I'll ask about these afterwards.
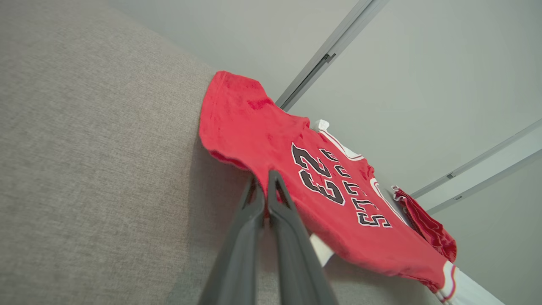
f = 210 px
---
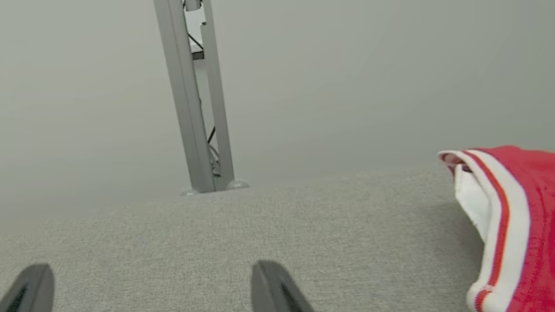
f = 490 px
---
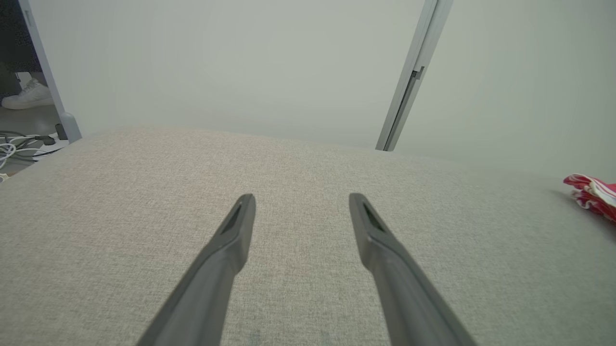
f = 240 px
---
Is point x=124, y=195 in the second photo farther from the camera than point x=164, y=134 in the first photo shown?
Yes.

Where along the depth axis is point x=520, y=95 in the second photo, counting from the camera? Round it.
About 30 in.

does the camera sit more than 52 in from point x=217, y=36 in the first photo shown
No.

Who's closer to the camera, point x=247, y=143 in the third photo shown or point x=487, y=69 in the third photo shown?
Point x=247, y=143 in the third photo shown.

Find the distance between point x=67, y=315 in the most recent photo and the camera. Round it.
About 6 in.

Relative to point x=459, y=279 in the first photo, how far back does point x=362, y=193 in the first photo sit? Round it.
About 4 in.

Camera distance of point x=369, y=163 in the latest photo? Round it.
About 16 in.

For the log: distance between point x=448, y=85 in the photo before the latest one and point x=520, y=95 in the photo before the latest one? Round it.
About 4 in.

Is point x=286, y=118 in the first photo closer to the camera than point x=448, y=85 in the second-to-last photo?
Yes.

